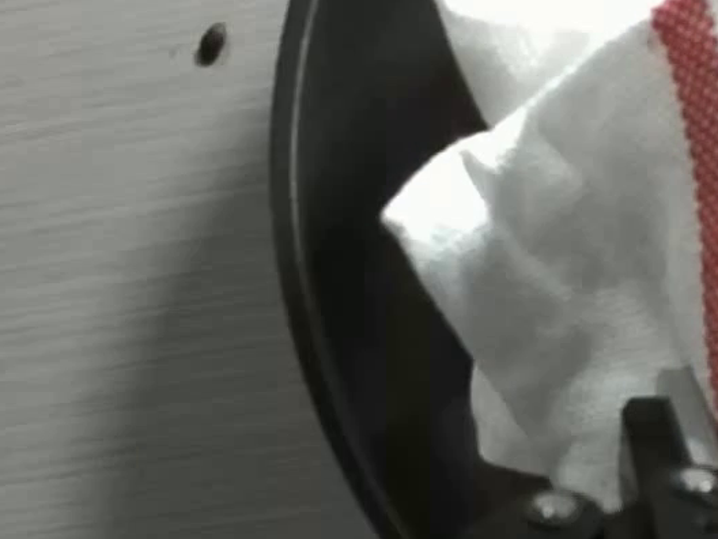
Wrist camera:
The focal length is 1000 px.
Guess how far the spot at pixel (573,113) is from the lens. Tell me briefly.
Depth: 6.1 inches.
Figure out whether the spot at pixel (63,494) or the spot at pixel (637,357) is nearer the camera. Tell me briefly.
The spot at pixel (637,357), by the look of it.
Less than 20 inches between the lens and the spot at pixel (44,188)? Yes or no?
Yes
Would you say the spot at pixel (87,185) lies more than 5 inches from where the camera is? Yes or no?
Yes
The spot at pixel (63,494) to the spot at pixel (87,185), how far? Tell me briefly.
About 3.6 inches.
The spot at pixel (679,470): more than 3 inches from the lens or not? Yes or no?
Yes
